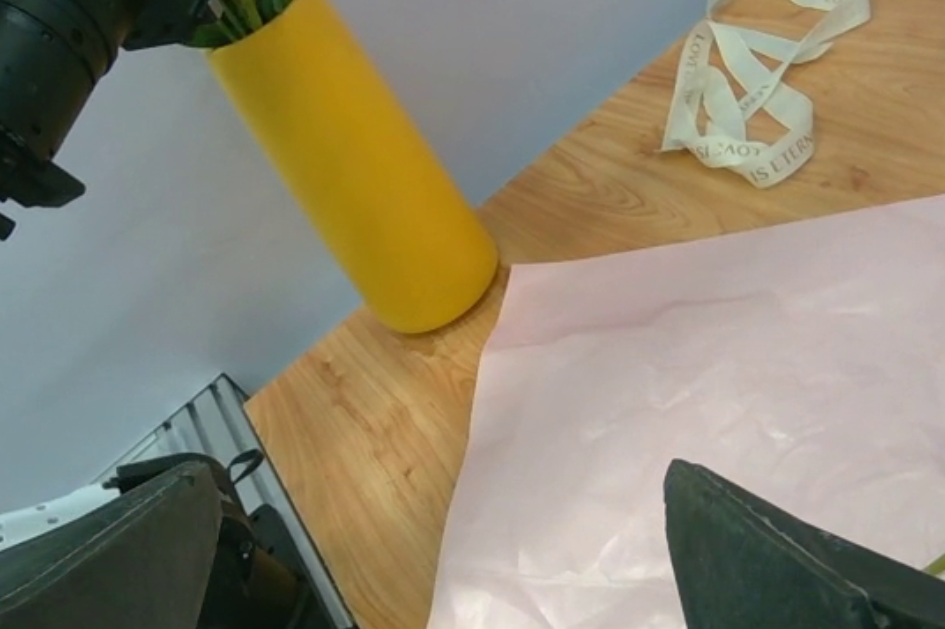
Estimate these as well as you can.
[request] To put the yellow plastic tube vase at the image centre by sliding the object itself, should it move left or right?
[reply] right
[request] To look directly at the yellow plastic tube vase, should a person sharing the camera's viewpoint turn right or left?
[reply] left
